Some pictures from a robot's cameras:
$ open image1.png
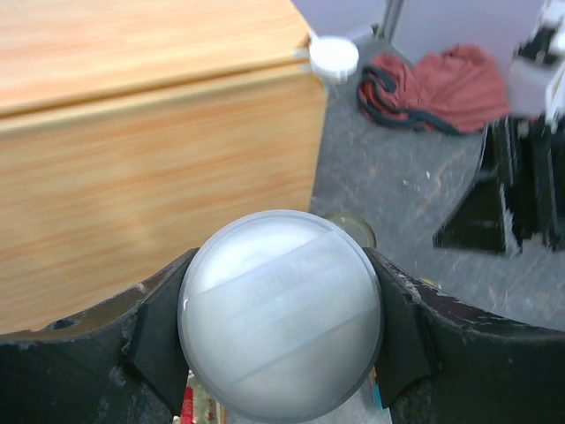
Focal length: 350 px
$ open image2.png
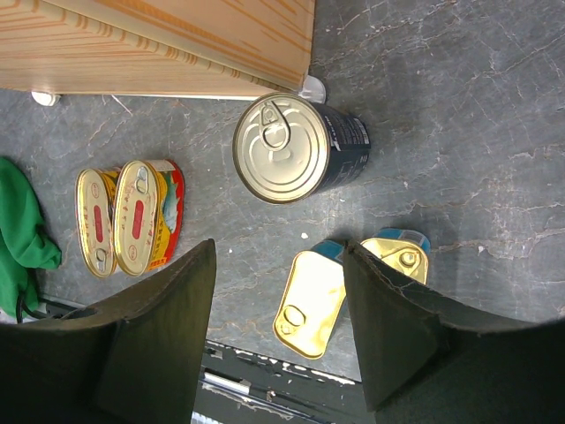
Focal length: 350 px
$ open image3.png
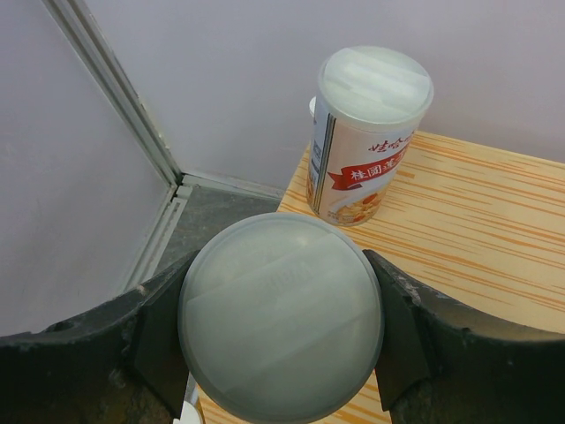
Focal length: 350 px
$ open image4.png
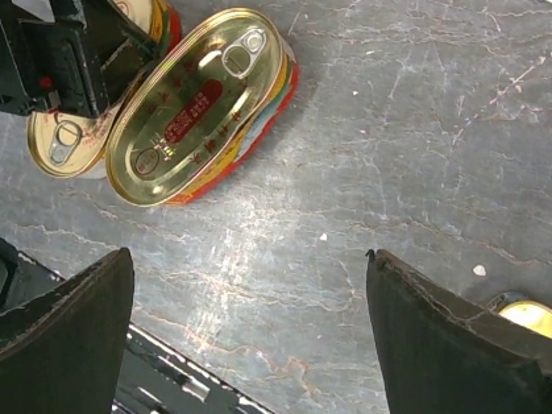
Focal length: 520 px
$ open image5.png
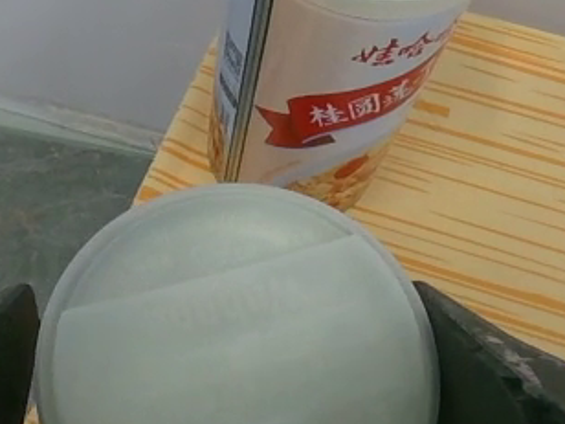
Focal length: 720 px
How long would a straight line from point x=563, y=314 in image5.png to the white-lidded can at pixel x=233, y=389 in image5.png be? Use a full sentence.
As the crow flies, point x=563, y=314 in image5.png to the white-lidded can at pixel x=233, y=389 in image5.png is 0.180 m.
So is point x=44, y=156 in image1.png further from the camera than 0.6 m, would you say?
no
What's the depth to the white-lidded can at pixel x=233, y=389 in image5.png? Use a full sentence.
The white-lidded can at pixel x=233, y=389 in image5.png has a depth from the camera of 0.113 m.
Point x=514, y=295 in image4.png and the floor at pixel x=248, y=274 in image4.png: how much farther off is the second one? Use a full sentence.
Taking point x=514, y=295 in image4.png as the reference, the floor at pixel x=248, y=274 in image4.png is farther away by 0.047 m.
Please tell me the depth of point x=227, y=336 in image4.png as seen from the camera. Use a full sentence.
The z-distance from the camera to point x=227, y=336 in image4.png is 0.361 m.
